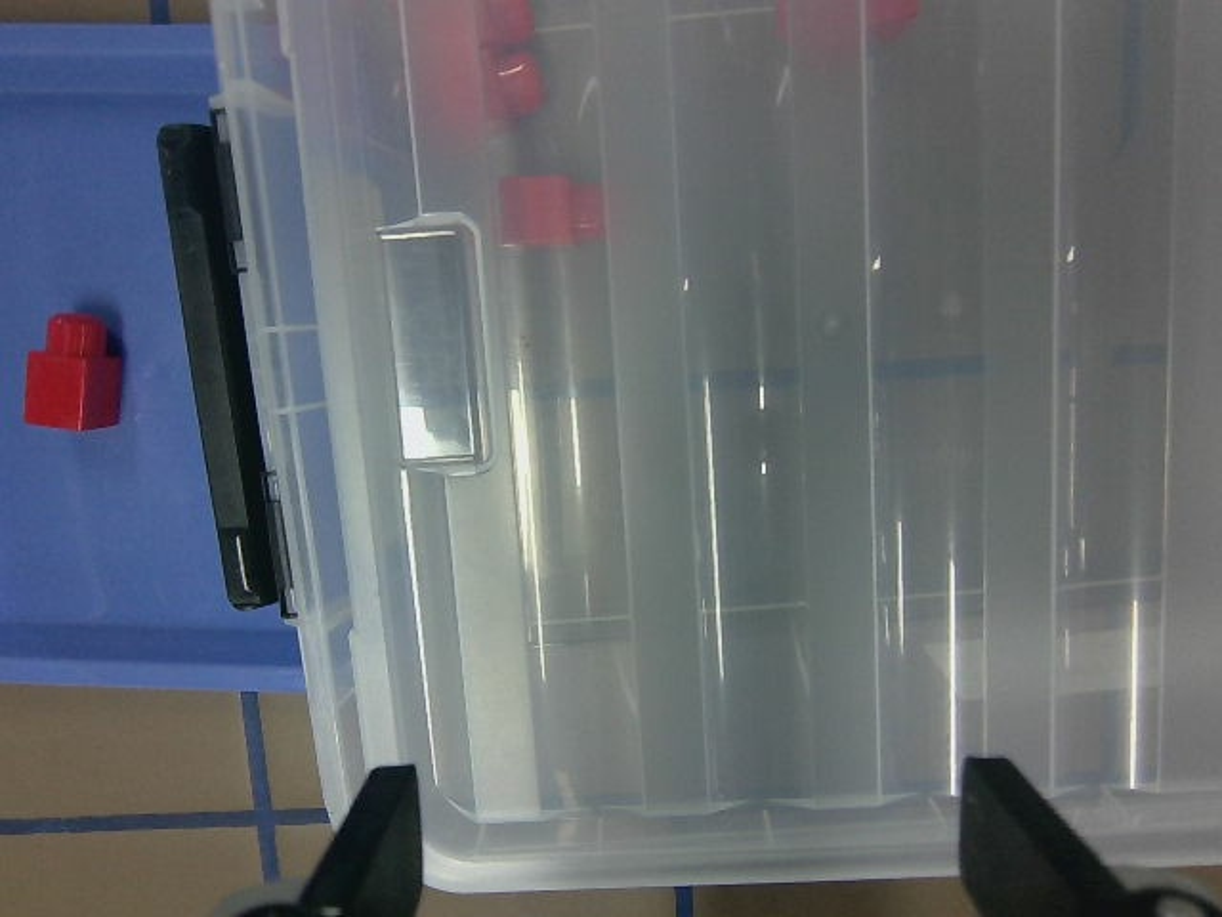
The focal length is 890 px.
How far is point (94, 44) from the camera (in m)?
0.433
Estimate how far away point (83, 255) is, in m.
0.462
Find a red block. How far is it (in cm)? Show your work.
Position in the image: (73, 383)
Edges: (70, 428), (77, 316)
Apparent span = sqrt((77 - 70)**2 + (428 - 316)**2) = 112 px
Actual span ~ 5.7 cm
Depth = focal length * actual span / apparent span = 890 * 5.7 / 112 = 45.3 cm
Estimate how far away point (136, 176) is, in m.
0.454
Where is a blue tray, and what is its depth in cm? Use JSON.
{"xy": [111, 591], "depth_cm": 48.8}
